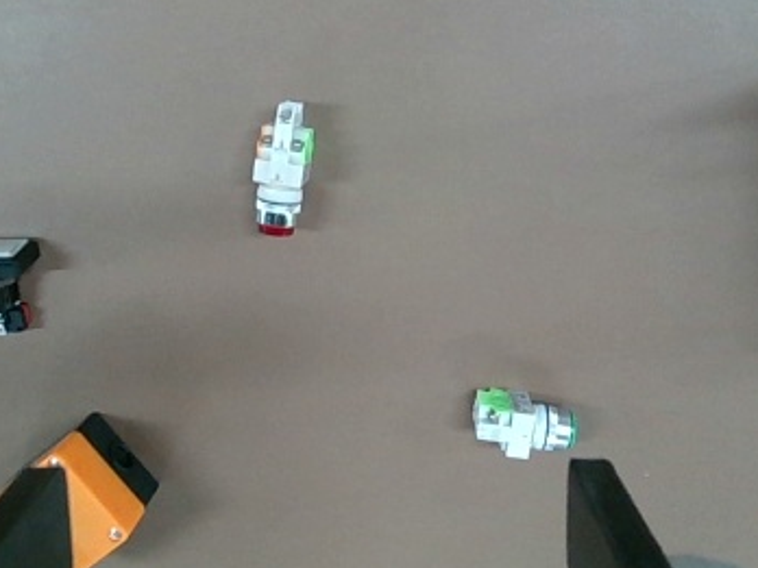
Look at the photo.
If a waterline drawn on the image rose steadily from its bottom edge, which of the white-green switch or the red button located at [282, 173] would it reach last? The red button
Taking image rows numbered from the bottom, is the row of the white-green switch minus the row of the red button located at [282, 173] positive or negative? Negative
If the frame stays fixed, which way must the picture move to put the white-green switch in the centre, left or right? Left
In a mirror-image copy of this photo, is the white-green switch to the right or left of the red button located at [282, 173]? Left
